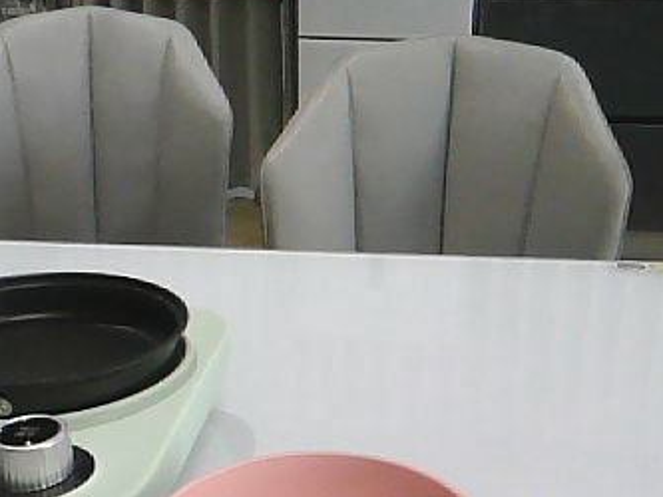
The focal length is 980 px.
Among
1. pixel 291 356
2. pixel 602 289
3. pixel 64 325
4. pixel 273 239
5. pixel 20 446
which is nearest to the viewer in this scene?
pixel 20 446

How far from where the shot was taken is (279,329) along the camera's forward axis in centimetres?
73.1

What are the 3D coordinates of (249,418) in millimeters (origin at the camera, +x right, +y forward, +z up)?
(-50, 590, -104)

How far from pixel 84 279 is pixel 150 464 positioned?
0.206 meters

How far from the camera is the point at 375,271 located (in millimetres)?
871

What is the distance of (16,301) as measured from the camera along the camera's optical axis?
0.585 metres

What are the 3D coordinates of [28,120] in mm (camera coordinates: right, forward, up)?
(-537, 1763, 226)

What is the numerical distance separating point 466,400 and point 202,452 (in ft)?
0.580

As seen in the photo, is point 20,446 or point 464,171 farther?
point 464,171

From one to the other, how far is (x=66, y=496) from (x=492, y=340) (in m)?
0.397

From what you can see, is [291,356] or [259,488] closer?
[259,488]

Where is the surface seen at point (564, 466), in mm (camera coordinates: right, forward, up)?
(130, 540, -121)

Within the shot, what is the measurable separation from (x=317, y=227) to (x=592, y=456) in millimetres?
803

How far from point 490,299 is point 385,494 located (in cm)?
40.5

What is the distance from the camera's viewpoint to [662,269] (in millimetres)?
877

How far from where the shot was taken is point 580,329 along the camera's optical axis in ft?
2.427

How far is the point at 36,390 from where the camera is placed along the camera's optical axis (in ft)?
1.484

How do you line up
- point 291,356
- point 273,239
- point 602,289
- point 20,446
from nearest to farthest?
point 20,446 → point 291,356 → point 602,289 → point 273,239

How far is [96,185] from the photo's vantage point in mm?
1829

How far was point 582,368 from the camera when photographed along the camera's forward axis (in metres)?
0.671

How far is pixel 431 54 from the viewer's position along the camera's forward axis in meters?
1.383

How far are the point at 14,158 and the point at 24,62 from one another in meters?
0.169

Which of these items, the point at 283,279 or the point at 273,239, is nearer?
the point at 283,279
